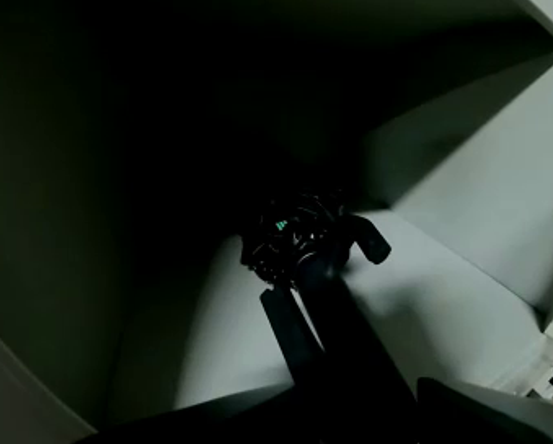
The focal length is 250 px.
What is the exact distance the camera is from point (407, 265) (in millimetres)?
190

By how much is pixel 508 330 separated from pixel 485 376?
0.042 metres

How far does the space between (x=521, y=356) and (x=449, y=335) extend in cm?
5.2

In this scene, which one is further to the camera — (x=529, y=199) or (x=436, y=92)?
(x=436, y=92)

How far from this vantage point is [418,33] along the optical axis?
19.1 centimetres

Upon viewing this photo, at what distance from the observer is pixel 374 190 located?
13.66 inches

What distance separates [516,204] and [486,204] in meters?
0.029

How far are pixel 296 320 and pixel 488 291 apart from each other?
15.9cm

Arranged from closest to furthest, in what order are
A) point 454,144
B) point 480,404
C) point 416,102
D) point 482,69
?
1. point 480,404
2. point 482,69
3. point 454,144
4. point 416,102

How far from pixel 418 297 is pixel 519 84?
0.187 meters

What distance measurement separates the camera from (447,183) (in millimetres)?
203

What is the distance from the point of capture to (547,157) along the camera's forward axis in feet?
0.333

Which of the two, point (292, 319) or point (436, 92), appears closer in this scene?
point (292, 319)

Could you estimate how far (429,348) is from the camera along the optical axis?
0.367ft

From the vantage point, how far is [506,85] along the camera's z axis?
0.127m

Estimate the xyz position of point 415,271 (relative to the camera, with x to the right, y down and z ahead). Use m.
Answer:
(0.114, 0.041, 0.180)

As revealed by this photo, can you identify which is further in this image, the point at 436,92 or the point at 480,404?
the point at 436,92

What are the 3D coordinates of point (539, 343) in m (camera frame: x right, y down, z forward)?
(0.168, 0.079, 0.087)

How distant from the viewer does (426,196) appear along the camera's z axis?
0.236m

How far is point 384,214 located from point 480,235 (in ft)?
0.457

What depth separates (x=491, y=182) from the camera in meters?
0.152

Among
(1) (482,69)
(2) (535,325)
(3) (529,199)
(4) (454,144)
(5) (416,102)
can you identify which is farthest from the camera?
(5) (416,102)

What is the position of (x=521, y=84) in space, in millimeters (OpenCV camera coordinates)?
(166, -116, 114)
